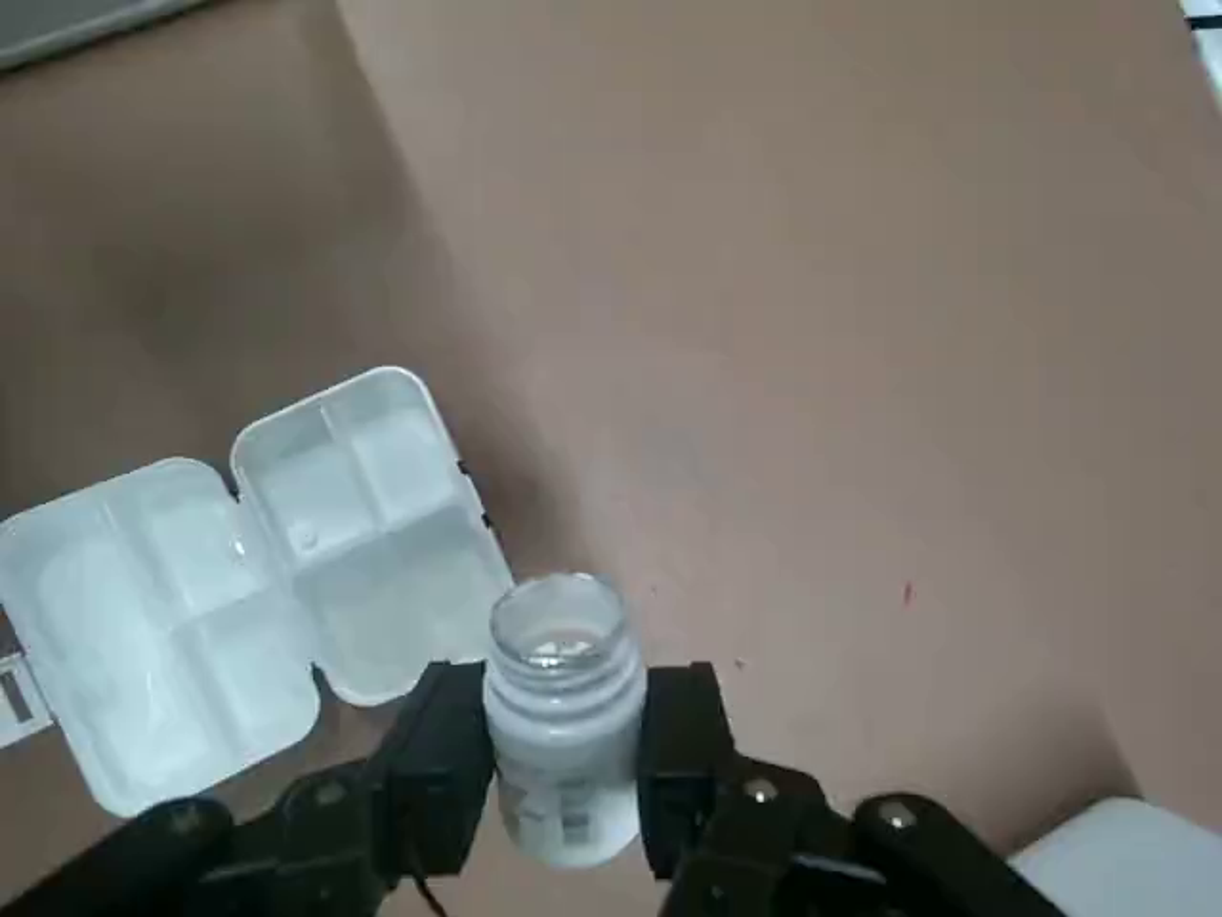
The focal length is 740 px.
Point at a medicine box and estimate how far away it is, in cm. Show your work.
Pixel: (251, 575)
Opposite edges: (174, 458), (290, 743)
Size in pixels = sqrt((290 - 174)**2 + (743 - 458)**2) = 308 px
Real size ~ 10.8 cm
Depth = focal length * real size / size in pixels = 740 * 10.8 / 308 = 25.9 cm
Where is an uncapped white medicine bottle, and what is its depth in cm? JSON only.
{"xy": [556, 713], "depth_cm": 11.5}
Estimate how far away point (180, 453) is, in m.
0.27
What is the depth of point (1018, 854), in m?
0.30
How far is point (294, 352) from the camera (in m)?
0.28
